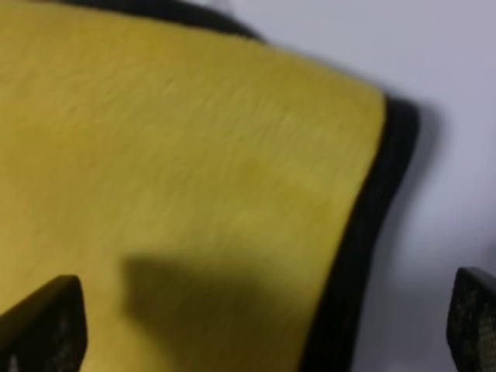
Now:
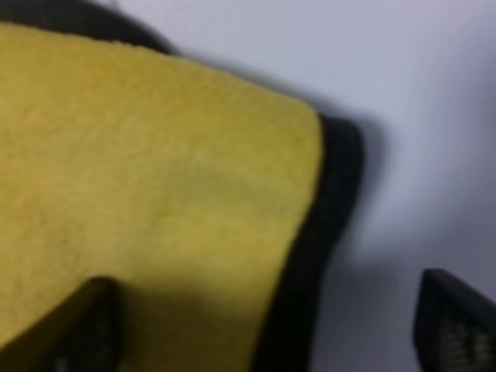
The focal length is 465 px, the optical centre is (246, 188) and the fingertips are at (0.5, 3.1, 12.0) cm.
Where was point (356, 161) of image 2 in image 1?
[411, 134]
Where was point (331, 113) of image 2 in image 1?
[395, 95]
